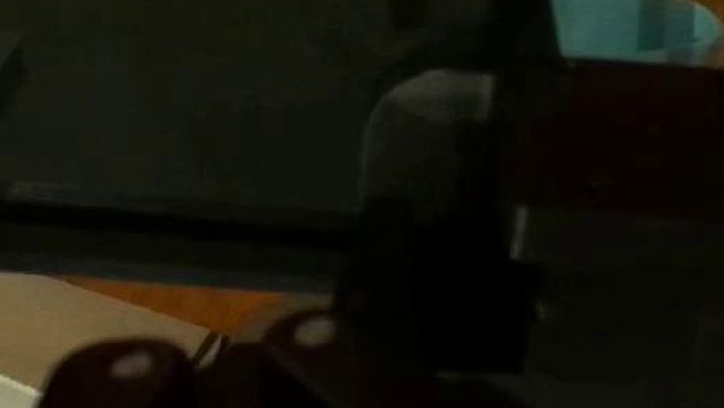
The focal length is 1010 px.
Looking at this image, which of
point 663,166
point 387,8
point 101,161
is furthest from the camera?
point 101,161

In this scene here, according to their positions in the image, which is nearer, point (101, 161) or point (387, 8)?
point (387, 8)

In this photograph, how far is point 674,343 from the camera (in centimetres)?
15.8

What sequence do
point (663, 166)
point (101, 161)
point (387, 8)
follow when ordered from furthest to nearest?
point (101, 161) > point (387, 8) > point (663, 166)

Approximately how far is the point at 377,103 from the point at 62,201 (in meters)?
0.07

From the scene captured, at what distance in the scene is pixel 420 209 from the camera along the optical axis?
0.18m

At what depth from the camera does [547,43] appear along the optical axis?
0.17 meters

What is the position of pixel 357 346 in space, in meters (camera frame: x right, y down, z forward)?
(0.000, 0.016, 0.115)

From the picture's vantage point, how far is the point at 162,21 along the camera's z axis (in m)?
0.18

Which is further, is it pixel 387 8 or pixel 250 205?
pixel 250 205

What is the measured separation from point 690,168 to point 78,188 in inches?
4.51

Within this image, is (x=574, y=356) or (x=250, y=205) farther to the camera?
(x=250, y=205)

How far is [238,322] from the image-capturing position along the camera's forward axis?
627mm

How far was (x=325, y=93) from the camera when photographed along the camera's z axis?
0.18m

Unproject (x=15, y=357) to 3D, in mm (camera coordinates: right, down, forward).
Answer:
(-555, 245, 1758)

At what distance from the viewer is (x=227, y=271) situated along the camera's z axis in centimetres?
20.6

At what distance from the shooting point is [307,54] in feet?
0.59

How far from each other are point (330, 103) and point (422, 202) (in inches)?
0.97

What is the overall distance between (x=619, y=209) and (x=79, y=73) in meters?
0.10

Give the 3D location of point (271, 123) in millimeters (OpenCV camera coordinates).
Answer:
(-16, -15, 190)

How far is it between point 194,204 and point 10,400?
1682 mm

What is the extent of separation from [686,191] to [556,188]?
0.066 ft

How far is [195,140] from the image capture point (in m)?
0.19
